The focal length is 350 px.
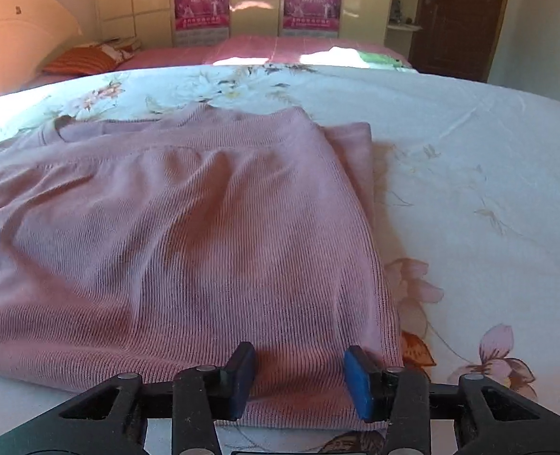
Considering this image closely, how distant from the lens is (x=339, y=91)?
0.407 metres

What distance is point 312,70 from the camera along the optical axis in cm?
47.0

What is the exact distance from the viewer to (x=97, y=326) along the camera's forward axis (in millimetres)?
139

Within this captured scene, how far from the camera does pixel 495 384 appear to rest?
73 mm

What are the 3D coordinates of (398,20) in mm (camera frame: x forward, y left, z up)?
(2421, -909, 1704)

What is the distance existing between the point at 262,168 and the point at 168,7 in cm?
255.9

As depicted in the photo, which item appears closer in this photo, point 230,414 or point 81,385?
point 230,414

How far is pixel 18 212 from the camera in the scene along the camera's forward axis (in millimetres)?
198

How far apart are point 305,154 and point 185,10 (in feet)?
8.279

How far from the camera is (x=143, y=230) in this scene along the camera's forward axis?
190 mm

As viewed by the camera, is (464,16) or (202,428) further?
(464,16)

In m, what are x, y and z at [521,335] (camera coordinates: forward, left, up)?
(0.163, -0.138, -0.059)

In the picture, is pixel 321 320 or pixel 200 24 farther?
pixel 200 24

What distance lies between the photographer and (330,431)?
0.116 metres

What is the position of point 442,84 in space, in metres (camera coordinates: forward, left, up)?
(0.463, -0.236, 0.220)

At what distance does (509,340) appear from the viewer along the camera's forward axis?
0.530ft

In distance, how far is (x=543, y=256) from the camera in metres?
0.208

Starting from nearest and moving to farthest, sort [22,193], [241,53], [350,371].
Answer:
[350,371] < [22,193] < [241,53]

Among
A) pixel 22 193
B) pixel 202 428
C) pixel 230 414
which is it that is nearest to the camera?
pixel 202 428

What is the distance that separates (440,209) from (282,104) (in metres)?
0.214

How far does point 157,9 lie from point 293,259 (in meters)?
2.673

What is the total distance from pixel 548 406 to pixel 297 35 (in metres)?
2.630

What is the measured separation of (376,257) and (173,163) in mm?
156
